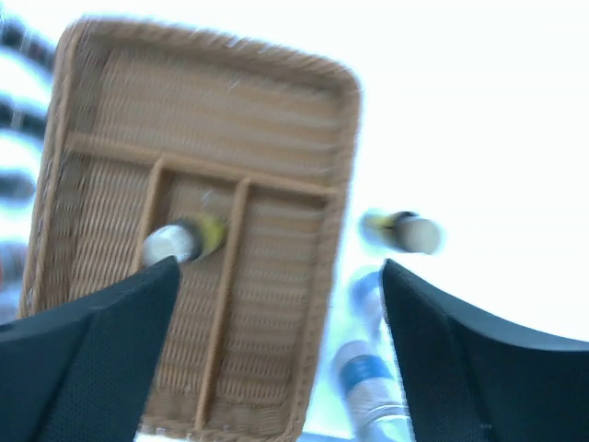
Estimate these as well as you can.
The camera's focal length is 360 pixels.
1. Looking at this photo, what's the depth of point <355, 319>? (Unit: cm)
approximately 42cm
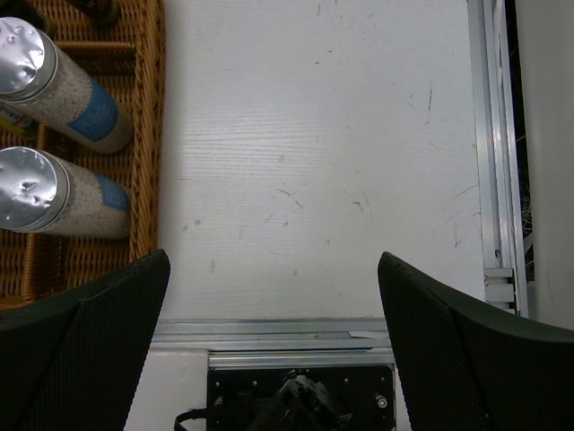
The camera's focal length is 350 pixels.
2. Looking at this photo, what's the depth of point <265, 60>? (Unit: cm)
approximately 41cm
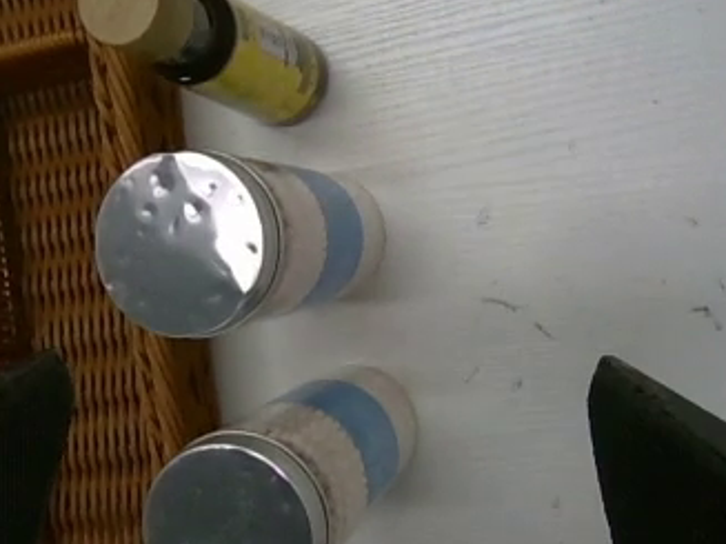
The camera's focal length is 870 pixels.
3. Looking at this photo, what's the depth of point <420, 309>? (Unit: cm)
approximately 40cm
